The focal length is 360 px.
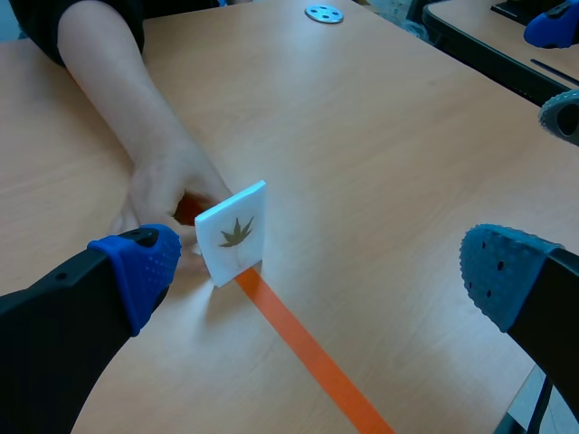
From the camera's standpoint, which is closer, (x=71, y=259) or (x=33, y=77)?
(x=71, y=259)

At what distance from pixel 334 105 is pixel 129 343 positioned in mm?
361

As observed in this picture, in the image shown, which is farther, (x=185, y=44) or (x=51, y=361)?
(x=185, y=44)

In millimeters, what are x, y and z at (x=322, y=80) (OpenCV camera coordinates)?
(41, -198, 491)

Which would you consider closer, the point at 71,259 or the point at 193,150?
the point at 71,259

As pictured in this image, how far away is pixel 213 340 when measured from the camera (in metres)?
0.264

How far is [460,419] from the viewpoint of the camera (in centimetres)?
25.9

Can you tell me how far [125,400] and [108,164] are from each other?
8.67 inches

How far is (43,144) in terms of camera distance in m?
0.348

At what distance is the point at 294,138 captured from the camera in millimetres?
411

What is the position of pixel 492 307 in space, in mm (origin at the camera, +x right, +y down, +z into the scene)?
(53, 22, 93)

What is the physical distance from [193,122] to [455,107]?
36.6 cm

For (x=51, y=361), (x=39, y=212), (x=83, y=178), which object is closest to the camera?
(x=51, y=361)

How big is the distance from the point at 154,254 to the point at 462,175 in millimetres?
408

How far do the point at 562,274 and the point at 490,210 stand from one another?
0.360 metres

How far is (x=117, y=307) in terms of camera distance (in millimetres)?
87

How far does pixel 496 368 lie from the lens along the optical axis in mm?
287

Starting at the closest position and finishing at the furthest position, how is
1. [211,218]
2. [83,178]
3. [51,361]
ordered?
[51,361]
[211,218]
[83,178]

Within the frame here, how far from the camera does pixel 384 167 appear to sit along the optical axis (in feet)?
1.336

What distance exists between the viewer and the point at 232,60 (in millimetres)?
487

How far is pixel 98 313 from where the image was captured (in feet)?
0.262

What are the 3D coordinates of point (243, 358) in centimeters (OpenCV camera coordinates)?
(-3.6, 9.9, 26.0)

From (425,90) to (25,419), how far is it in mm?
567
